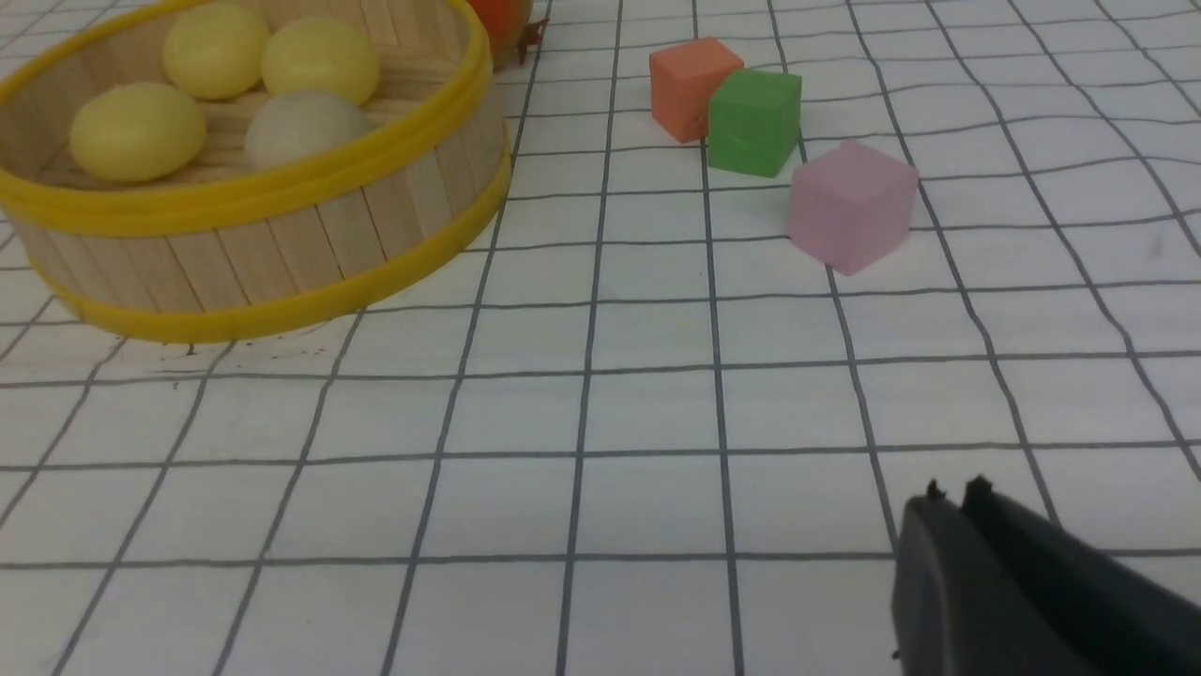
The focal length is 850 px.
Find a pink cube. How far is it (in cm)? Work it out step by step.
Pixel: (852, 186)
Opposite edges: (792, 180), (907, 234)
Size in pixels = √((907 - 792)² + (234 - 180)²) = 127 px
Real size ≈ 5.3 cm
Distance from the camera = focal length · real size / size in pixels = 850 · 5.3 / 127 = 35.5 cm
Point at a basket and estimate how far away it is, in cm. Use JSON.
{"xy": [219, 254], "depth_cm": 32.2}
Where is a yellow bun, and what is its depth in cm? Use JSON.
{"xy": [139, 128], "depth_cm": 37.3}
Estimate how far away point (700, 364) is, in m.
0.316
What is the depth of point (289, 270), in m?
0.335
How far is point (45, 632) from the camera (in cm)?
26.2
